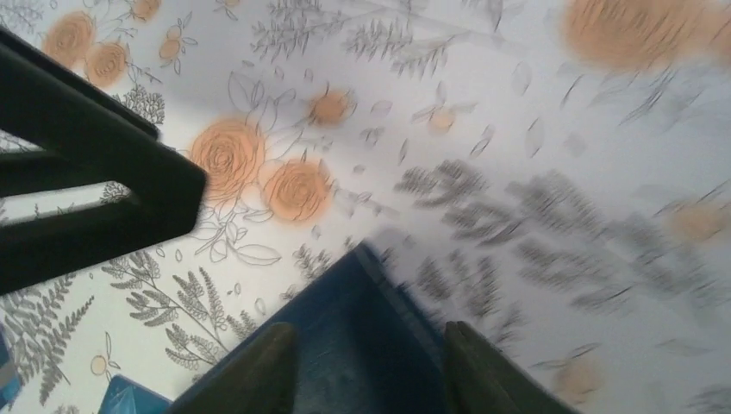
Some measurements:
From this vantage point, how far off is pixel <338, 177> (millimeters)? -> Roughly 150 mm.
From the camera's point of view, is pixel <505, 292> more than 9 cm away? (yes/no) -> Yes
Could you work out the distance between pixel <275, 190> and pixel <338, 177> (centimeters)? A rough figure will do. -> 3 cm
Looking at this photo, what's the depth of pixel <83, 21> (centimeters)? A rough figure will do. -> Looks like 22 cm.
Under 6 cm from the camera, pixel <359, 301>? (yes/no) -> No
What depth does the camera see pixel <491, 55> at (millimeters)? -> Pixel <491, 55> sits about 146 mm away.
